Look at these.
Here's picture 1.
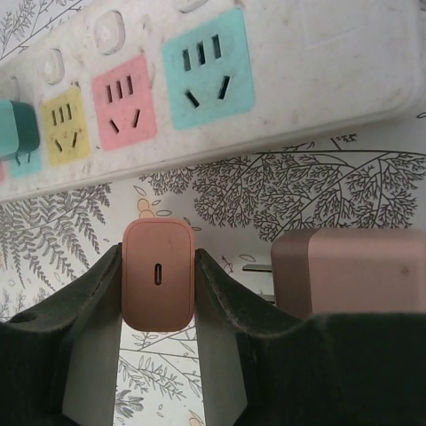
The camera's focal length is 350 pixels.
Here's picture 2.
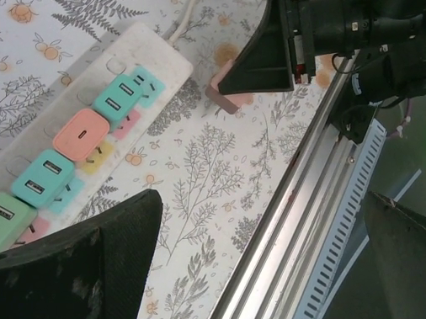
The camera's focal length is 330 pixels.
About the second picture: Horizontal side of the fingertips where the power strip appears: left
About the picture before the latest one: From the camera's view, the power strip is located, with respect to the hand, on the right.
